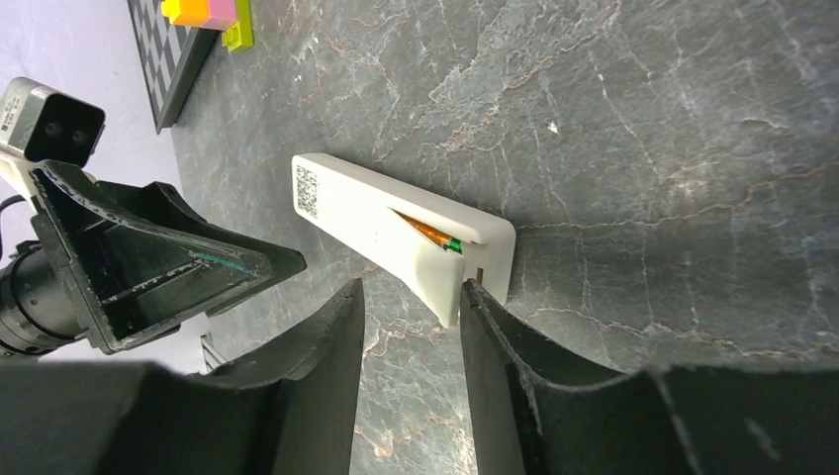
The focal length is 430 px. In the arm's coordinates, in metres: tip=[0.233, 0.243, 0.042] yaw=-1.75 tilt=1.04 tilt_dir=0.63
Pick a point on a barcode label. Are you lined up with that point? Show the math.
Barcode label: at (307, 178)
Spot straight below the gripper: (441, 278)
Offset right in the picture ≈ -0.110 m
Offset up in the picture ≈ 0.028 m
Picture right, in the arm's axes = (cos(yaw), sin(yaw)) = (cos(-1.75), sin(-1.75)) = (-0.178, -0.984)
Picture up, in the arm's axes = (-sin(yaw), cos(yaw)) = (0.984, -0.178)
Move = offset right × picture right + offset up × picture up = -0.110 × (-0.178, -0.984) + 0.028 × (0.984, -0.178) = (0.047, 0.103) m
Goal = tip + move = (0.233, 0.243) + (0.047, 0.103) = (0.280, 0.346) m
Length of the move = √(0.047² + 0.103²) = 0.113 m
Lined up (within 0.02 m)? 0.113 ≥ 0.02, so no
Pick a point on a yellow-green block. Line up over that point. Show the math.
Yellow-green block: at (236, 39)
Spot straight below the gripper: (441, 278)
Offset right in the picture ≈ -0.238 m
Offset up in the picture ≈ 0.119 m
Picture right, in the arm's axes = (cos(yaw), sin(yaw)) = (cos(-1.75), sin(-1.75)) = (-0.178, -0.984)
Picture up, in the arm's axes = (-sin(yaw), cos(yaw)) = (0.984, -0.178)
Move = offset right × picture right + offset up × picture up = -0.238 × (-0.178, -0.984) + 0.119 × (0.984, -0.178) = (0.159, 0.213) m
Goal = tip + move = (0.233, 0.243) + (0.159, 0.213) = (0.392, 0.456) m
Length of the move = √(0.159² + 0.213²) = 0.266 m
Lined up to begin with (within 0.02 m)? 0.266 ≥ 0.02, so no
